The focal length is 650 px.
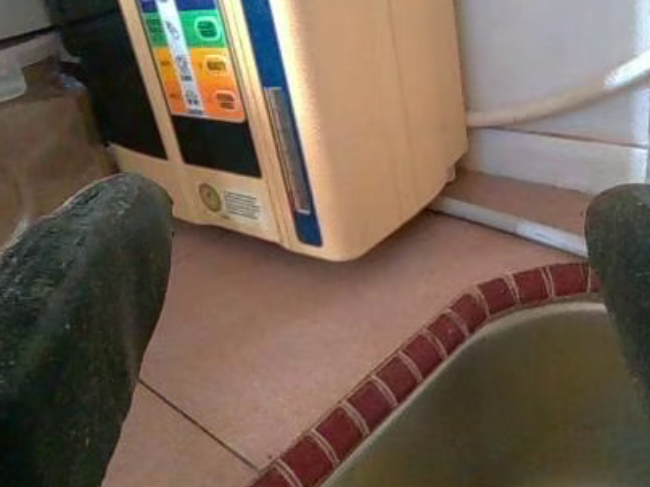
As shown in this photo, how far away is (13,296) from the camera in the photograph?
6.7cm

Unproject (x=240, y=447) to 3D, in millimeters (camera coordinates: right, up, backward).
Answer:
(-36, -86, -280)

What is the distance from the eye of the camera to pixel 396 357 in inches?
12.11

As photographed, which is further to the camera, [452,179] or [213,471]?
[452,179]

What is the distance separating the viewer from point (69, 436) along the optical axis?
0.07 metres

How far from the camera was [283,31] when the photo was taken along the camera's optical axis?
286mm

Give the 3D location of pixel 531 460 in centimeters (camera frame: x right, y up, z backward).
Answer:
(11.3, -11.8, -35.7)

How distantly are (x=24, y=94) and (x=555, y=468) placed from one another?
392mm

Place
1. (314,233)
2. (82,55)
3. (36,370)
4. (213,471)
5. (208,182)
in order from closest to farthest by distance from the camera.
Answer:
(36,370)
(213,471)
(314,233)
(208,182)
(82,55)

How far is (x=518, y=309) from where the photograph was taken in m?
0.33

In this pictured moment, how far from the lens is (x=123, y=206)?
8.8cm

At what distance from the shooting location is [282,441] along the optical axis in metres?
0.28

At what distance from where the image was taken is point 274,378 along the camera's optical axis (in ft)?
1.03

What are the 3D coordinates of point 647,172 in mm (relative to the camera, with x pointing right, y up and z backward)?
(191, 42, -369)

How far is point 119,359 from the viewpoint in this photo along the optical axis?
8.0cm

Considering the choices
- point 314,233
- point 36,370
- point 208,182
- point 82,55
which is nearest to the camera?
point 36,370

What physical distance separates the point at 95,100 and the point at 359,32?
0.22m

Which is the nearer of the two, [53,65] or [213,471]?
[213,471]

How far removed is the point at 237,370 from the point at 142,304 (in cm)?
23.8

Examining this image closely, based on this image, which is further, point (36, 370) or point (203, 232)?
point (203, 232)

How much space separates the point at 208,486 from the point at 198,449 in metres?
0.02

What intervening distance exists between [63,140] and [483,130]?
287 mm

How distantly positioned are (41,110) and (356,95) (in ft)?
0.73
